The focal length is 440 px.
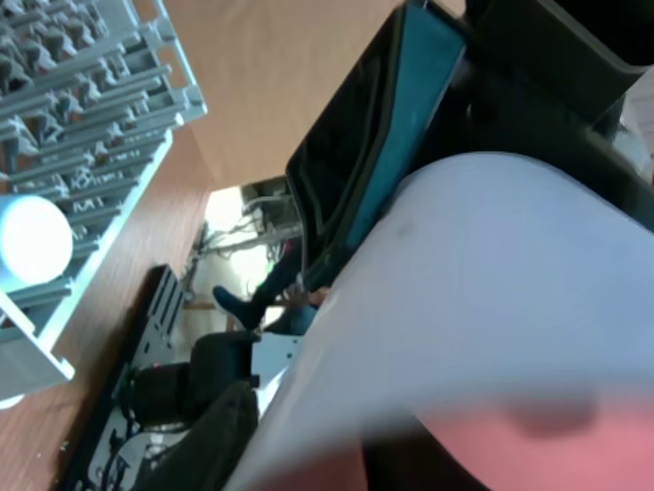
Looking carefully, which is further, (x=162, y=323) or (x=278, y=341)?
(x=162, y=323)

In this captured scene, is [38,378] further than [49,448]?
No

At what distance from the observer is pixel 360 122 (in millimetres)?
129

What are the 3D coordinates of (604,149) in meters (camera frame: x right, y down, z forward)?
(0.081, -0.028, 0.133)

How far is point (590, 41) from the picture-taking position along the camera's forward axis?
12.1 centimetres

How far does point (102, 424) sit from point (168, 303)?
7.98 inches

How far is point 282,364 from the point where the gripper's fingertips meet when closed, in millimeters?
346

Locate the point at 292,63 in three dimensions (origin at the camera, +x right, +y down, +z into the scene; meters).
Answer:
(-0.065, -0.333, 0.808)

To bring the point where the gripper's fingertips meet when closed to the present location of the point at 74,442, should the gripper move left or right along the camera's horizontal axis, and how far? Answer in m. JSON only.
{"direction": "left", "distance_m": 0.233}

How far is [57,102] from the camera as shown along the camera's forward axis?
45.8 cm

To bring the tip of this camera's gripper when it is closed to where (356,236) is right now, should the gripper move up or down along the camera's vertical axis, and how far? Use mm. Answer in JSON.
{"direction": "up", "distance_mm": 36}

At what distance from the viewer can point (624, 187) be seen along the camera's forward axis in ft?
0.442

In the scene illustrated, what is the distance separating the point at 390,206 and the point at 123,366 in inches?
17.91

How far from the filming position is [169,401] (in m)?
0.441

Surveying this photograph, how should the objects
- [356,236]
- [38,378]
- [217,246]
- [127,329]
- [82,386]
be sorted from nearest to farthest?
[356,236] → [38,378] → [82,386] → [127,329] → [217,246]

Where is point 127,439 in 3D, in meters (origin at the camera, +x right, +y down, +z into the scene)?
(-0.204, 0.199, 0.440)

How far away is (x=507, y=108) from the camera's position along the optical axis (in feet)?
0.435

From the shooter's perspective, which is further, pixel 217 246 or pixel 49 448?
pixel 217 246

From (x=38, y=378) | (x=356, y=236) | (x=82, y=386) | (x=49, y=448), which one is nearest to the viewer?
(x=356, y=236)

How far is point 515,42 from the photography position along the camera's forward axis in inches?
5.23

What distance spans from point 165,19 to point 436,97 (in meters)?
0.605

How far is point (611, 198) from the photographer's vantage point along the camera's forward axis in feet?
0.450

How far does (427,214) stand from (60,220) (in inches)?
11.38

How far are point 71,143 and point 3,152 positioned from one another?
0.059m

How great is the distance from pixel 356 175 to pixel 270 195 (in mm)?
3380

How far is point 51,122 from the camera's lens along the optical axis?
0.431 m

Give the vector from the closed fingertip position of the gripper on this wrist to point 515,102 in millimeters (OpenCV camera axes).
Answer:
(61, -75, 36)
